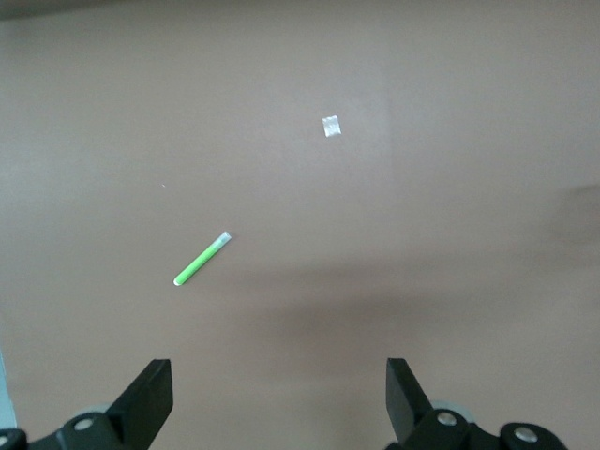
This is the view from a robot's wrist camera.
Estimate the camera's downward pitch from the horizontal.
81 deg.

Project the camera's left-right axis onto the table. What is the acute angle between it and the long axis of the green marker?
43 deg.

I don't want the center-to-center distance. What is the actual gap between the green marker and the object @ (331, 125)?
23.2 cm.

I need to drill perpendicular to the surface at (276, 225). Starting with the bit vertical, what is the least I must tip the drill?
0 deg.

